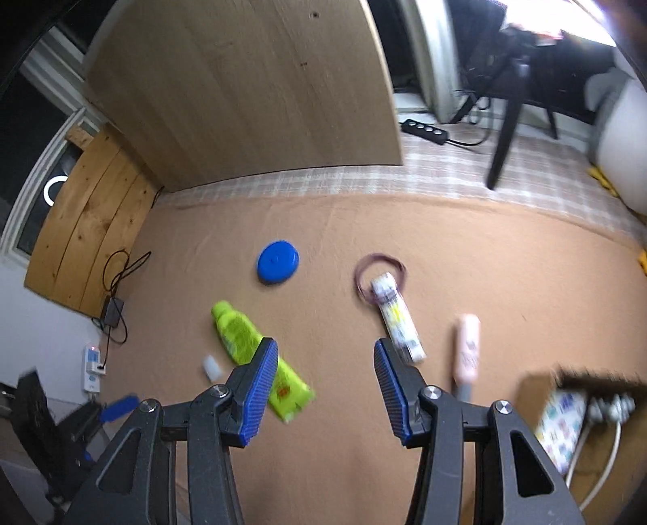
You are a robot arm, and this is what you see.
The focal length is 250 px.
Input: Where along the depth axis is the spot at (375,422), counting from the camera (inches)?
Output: About 7.4 in.
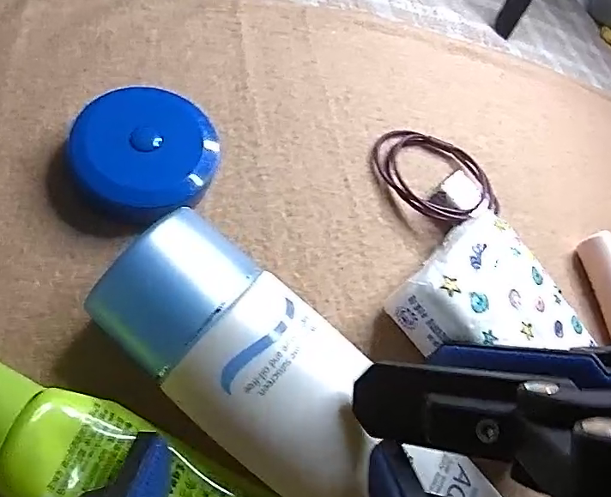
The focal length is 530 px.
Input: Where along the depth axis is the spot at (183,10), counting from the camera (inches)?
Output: About 8.1 in.
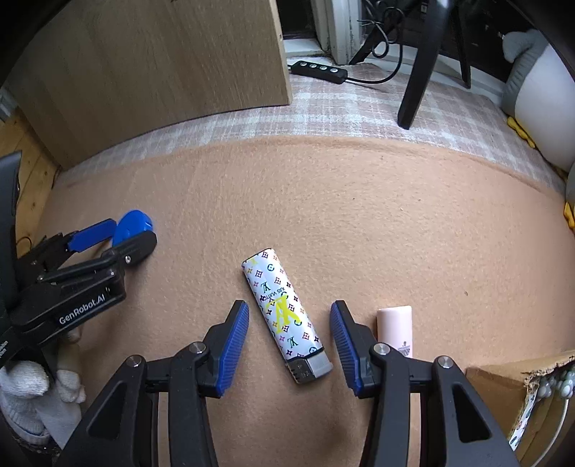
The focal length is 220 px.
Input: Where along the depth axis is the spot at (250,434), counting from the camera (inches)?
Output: About 4.2 in.
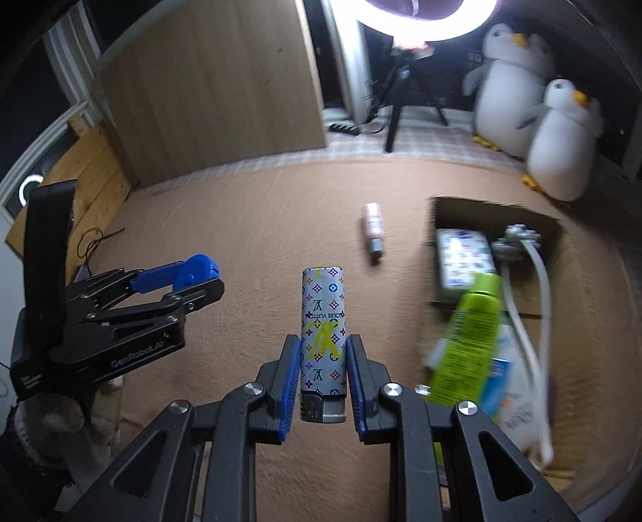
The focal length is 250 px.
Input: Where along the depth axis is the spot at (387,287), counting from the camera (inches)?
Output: About 9.6 in.
